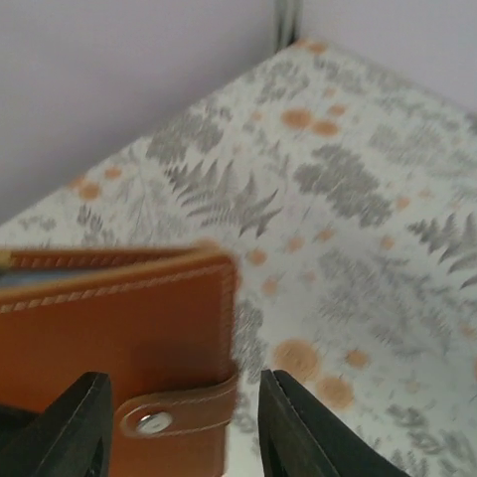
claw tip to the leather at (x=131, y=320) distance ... 0.9 inches
